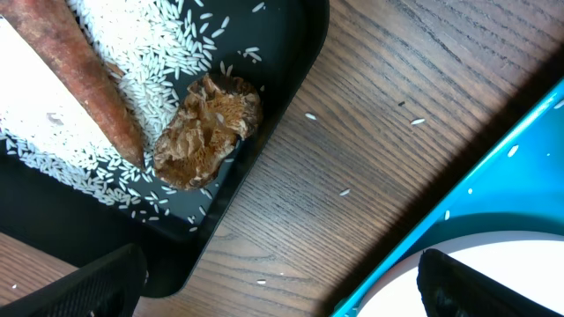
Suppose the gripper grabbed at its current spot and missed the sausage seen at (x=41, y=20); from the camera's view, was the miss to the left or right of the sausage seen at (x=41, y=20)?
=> Right.
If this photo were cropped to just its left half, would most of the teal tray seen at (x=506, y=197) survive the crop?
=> No.
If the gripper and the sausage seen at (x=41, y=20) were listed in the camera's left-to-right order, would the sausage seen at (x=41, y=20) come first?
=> Yes.
